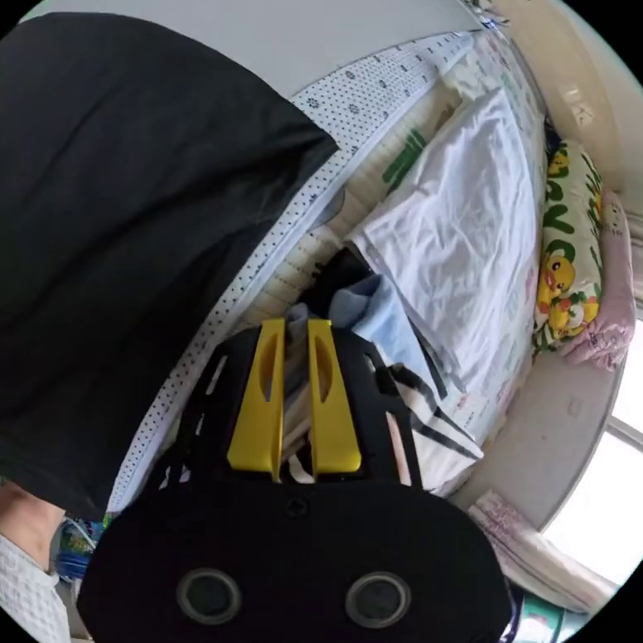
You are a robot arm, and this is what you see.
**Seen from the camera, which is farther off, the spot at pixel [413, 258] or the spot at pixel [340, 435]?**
the spot at pixel [413, 258]

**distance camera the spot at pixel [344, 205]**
21 cm

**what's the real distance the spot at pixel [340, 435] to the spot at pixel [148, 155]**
19 cm

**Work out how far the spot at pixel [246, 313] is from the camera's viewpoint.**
18 cm

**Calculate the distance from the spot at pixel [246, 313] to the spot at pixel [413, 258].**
17 cm

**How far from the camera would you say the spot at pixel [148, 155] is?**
10 cm

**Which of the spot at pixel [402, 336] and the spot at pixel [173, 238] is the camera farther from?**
the spot at pixel [402, 336]

